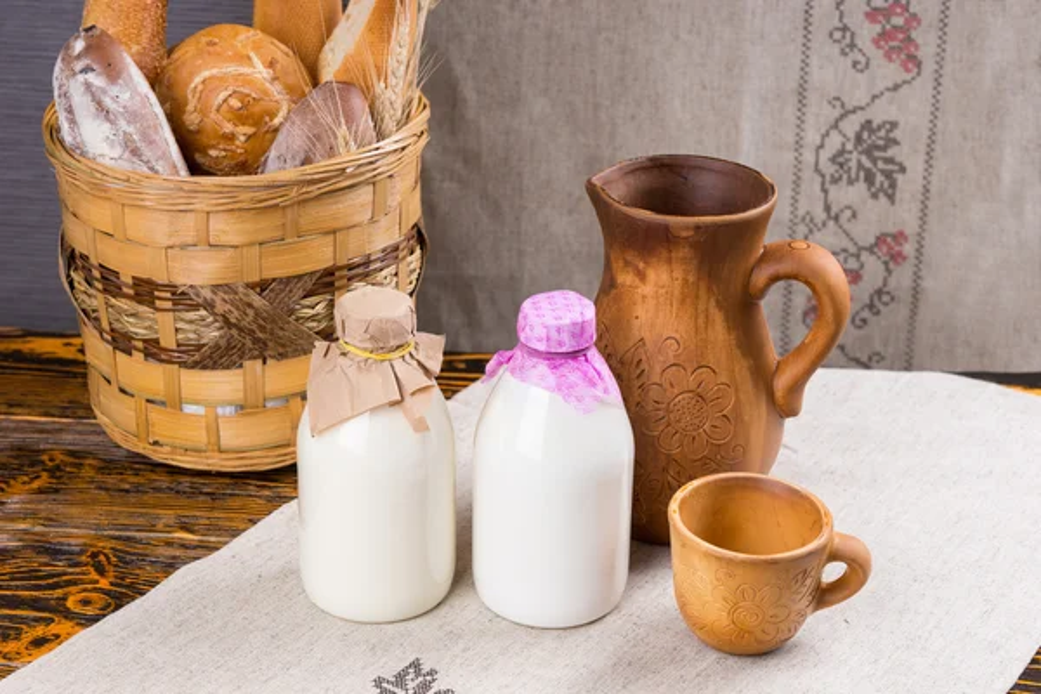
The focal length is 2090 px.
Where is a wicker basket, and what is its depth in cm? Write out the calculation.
Location: (228, 288)
Opposite edges: (89, 379), (425, 143)
Size in the image = √((425 - 89)² + (379 - 143)²) = 411 px
Physical size ≈ 30.0 cm
Distance from the camera = focal length × physical size / size in the image = 2090 × 30.0 / 411 = 152.6 cm
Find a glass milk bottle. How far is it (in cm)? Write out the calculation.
Location: (377, 467)
Opposite edges: (373, 287), (377, 620)
Size in the image = √((377 - 373)² + (620 - 287)²) = 333 px
Physical size ≈ 21.8 cm
Distance from the camera = focal length × physical size / size in the image = 2090 × 21.8 / 333 = 136.8 cm
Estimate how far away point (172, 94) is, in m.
1.532
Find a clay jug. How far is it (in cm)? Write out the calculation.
Location: (701, 320)
Opposite edges: (667, 542), (694, 157)
Size in the image = √((694 - 667)² + (542 - 157)²) = 386 px
Physical size ≈ 26.6 cm
Distance from the camera = focal length × physical size / size in the image = 2090 × 26.6 / 386 = 144.0 cm
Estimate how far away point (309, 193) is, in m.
1.496
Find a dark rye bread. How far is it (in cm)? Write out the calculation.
Location: (111, 108)
Opposite edges: (66, 44), (160, 174)
Size in the image = √((160 - 66)² + (174 - 44)²) = 160 px
Physical size ≈ 11.4 cm
Distance from the camera = focal length × physical size / size in the image = 2090 × 11.4 / 160 = 148.9 cm
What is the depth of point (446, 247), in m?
1.936
